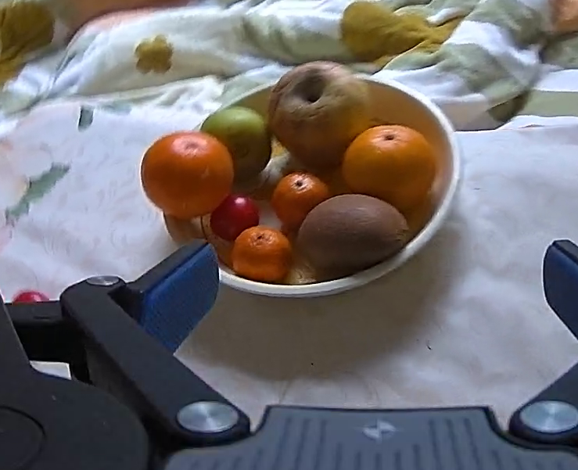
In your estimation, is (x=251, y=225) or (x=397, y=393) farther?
(x=251, y=225)

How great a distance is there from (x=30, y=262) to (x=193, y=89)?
1.539ft

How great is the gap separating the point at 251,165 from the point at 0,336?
32.6 cm

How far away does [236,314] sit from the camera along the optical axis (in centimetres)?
35.8

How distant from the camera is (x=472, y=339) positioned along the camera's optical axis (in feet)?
1.032

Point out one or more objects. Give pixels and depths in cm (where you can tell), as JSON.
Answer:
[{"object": "red stray", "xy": [30, 295]}, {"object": "big orange", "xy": [188, 172], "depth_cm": 34.6}, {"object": "bowl", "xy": [449, 168], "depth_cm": 35.4}]

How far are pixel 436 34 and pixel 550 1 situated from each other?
18.3cm

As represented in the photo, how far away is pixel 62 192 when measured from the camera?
0.460 metres

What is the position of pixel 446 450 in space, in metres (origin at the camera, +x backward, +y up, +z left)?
(-0.057, -0.023, -0.015)

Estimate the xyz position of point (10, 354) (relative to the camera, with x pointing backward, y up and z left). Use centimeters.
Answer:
(-7.4, -1.8, 3.9)

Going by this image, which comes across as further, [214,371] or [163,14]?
[163,14]

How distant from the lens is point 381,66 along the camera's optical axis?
74.9cm

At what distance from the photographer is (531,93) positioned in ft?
2.282

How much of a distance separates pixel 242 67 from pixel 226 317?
55.5 centimetres

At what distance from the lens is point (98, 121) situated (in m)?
0.516

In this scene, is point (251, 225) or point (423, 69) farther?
point (423, 69)

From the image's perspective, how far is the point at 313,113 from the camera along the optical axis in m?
0.370

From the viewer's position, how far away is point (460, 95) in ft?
2.061
